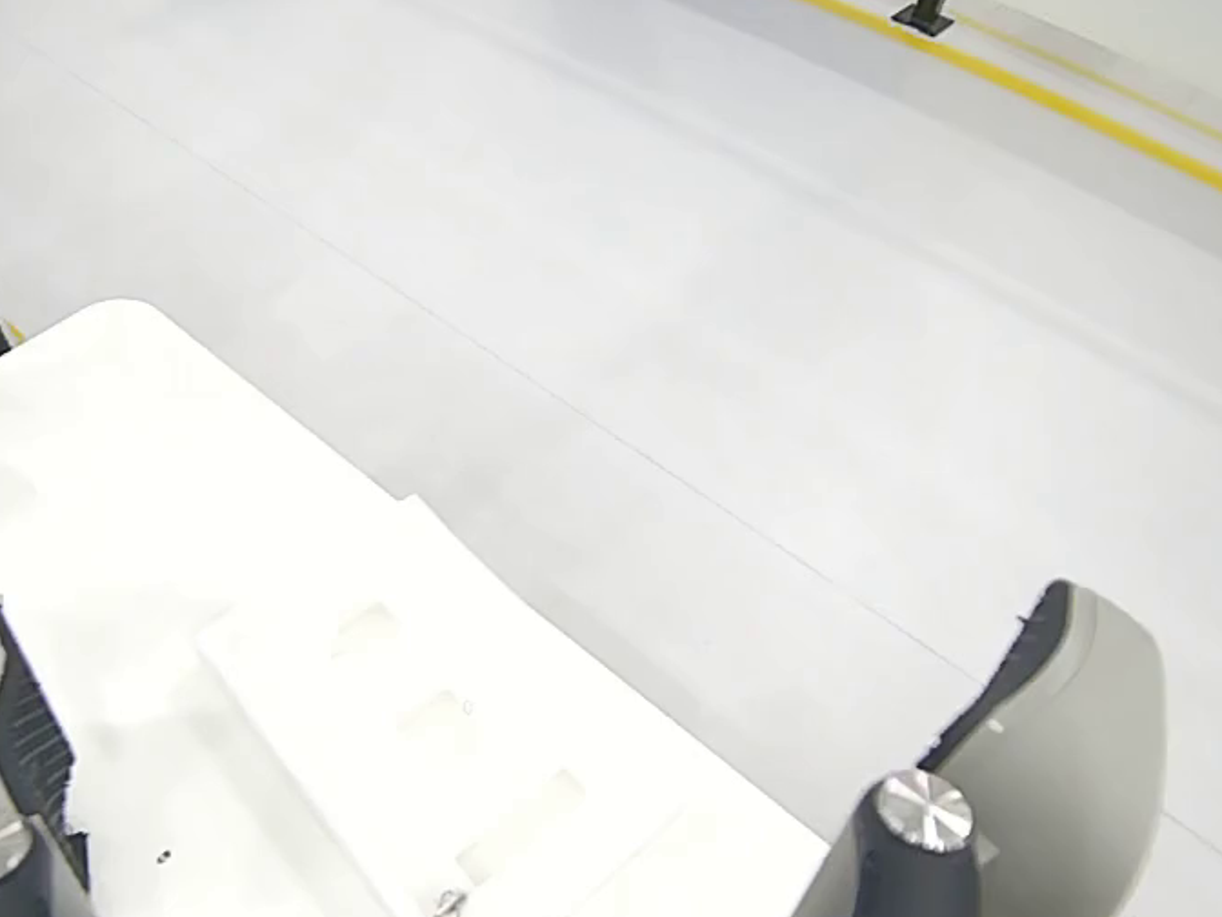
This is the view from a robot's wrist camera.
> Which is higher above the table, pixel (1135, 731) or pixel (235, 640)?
Pixel (1135, 731)
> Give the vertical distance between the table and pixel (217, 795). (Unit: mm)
0 millimeters
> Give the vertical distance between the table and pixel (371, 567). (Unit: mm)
30 millimeters
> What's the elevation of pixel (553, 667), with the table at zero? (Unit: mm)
33 millimeters
